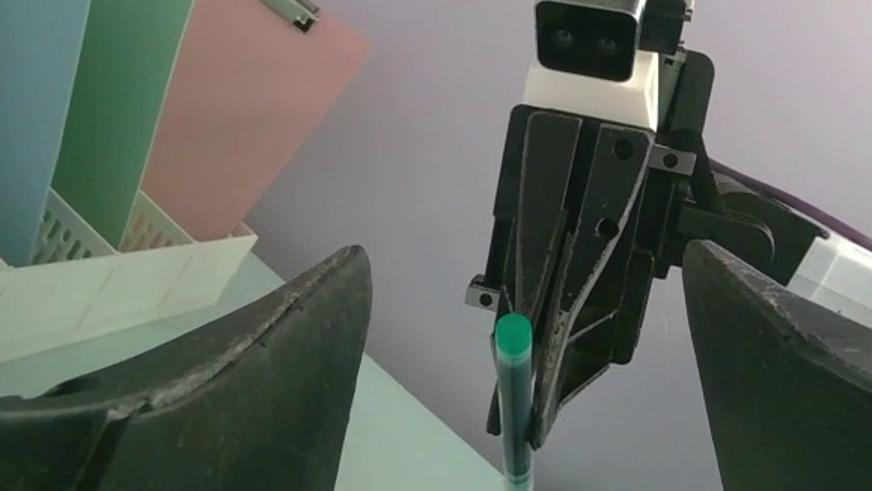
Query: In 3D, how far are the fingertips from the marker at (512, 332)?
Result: 1.1 inches
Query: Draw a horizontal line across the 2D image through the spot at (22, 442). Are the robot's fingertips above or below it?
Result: above
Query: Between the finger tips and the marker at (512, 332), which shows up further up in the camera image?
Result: the finger tips
